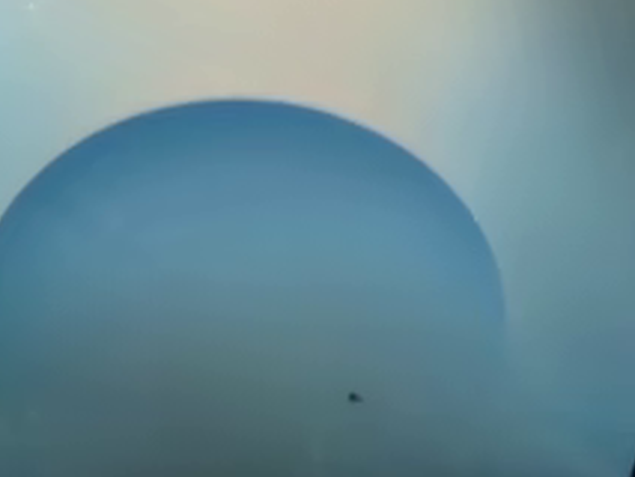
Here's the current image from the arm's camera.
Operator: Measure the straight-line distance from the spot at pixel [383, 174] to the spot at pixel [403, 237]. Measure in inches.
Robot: approximately 0.2 in
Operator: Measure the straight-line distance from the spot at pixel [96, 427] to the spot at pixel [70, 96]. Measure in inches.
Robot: approximately 1.1 in
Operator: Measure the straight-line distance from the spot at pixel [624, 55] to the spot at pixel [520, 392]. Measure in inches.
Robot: approximately 1.1 in
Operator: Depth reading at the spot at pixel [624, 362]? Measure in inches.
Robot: approximately 3.0 in
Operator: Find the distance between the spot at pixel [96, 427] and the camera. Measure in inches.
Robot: approximately 2.9 in
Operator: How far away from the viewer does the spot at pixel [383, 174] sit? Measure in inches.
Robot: approximately 2.7 in
